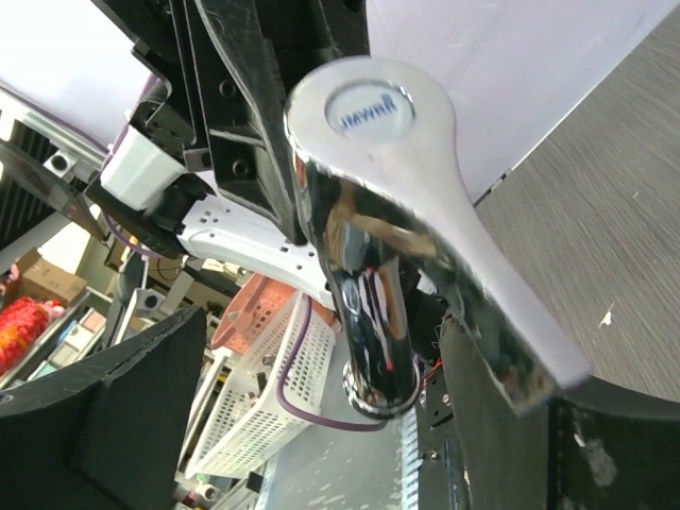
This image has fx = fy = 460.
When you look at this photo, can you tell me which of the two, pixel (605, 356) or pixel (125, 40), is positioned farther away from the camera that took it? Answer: Pixel (125, 40)
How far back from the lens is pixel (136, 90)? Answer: Approximately 71.8 cm
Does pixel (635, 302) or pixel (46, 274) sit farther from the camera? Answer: Pixel (46, 274)
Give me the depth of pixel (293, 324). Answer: Approximately 75.2 cm
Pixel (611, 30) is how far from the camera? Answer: Approximately 59.5 cm
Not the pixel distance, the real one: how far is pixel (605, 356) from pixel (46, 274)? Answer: Approximately 457.9 cm
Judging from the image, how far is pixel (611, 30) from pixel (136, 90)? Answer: Approximately 68.2 cm
